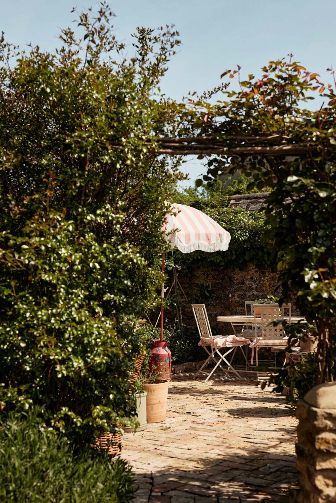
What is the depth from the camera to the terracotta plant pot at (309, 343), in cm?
689.1
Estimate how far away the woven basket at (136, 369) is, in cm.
477.3
